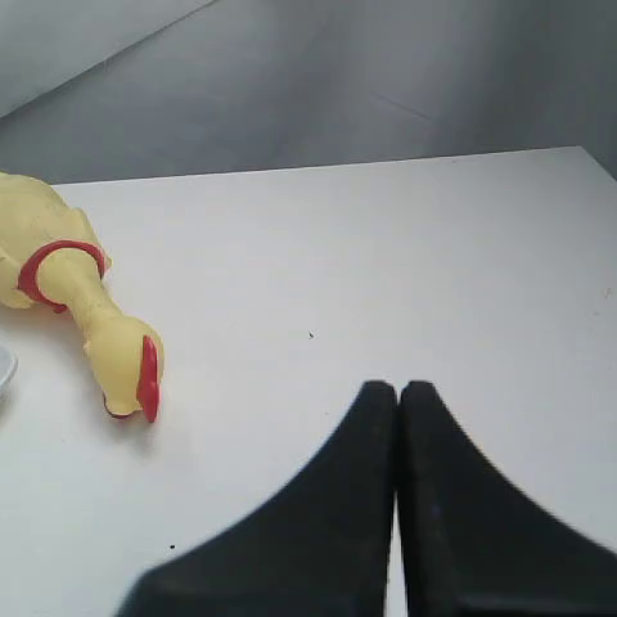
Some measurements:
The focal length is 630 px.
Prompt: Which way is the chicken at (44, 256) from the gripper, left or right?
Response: The chicken at (44, 256)? left.

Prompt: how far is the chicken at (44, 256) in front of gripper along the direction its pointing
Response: The chicken at (44, 256) is 0.304 m ahead.

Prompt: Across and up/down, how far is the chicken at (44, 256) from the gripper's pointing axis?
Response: It's 0.226 m to the left and 0.058 m down.

